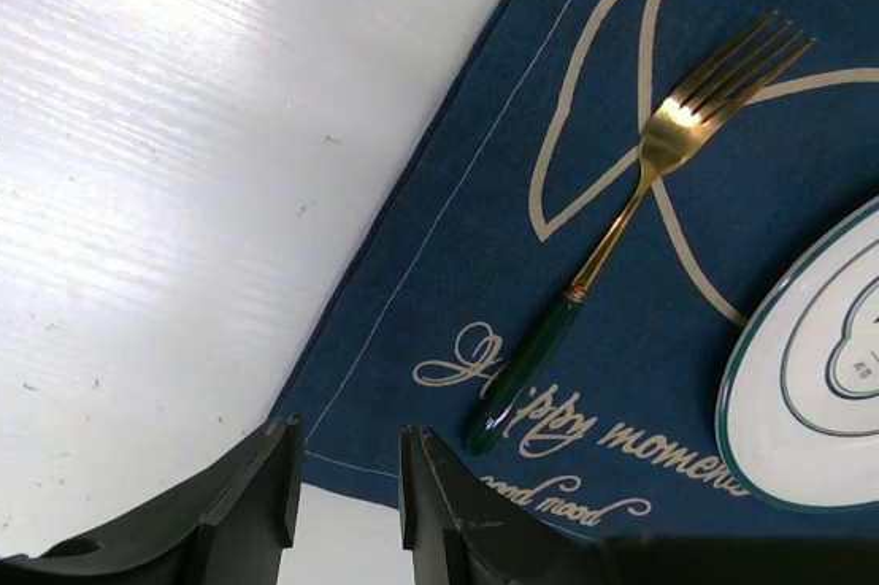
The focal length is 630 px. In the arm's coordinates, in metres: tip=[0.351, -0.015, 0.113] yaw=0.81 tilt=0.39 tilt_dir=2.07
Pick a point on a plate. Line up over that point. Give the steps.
Plate: pixel (795, 425)
Going straight down, the gripper lands at: (323, 281)
Gap right in the picture ≈ 0.222 m
Gap up in the picture ≈ -0.079 m
Picture right, in the arm's axes = (cos(yaw), sin(yaw)) = (cos(0.81), sin(0.81)) = (0.689, 0.724)
Picture up, in the arm's axes = (-sin(yaw), cos(yaw)) = (-0.724, 0.689)
Move = gap right × picture right + gap up × picture up = 0.222 × (0.689, 0.724) + (-0.079) × (-0.724, 0.689) = (0.210, 0.106) m
Goal = tip + move = (0.351, -0.015) + (0.210, 0.106) = (0.561, 0.091) m
Distance to move = √(0.210² + 0.106²) = 0.235 m
Already lined up (within 0.02 m)? 0.235 ≥ 0.02, so no
